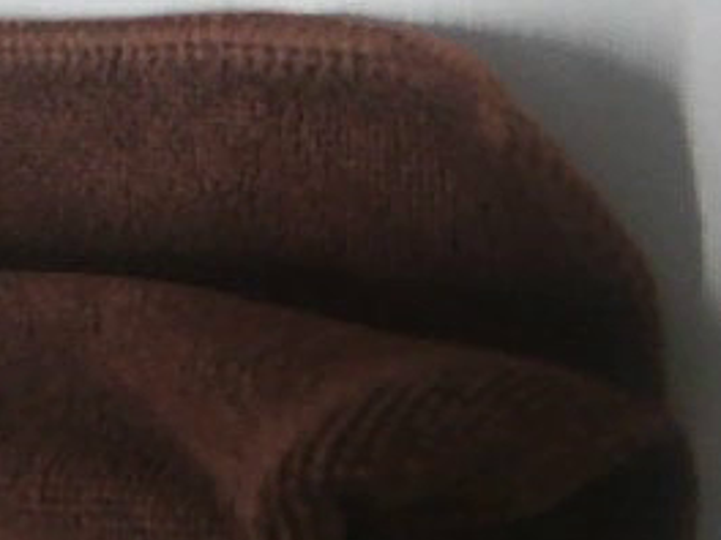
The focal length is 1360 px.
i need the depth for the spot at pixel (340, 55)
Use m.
Around 0.131 m.
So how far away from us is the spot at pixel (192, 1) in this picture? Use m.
Depth: 0.147 m.
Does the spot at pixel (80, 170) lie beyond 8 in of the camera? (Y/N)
N
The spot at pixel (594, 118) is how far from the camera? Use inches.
Approximately 4.8 in.
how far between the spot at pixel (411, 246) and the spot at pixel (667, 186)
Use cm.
Roughly 2.5 cm in a straight line.
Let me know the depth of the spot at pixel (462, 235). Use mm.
I'd estimate 127 mm.
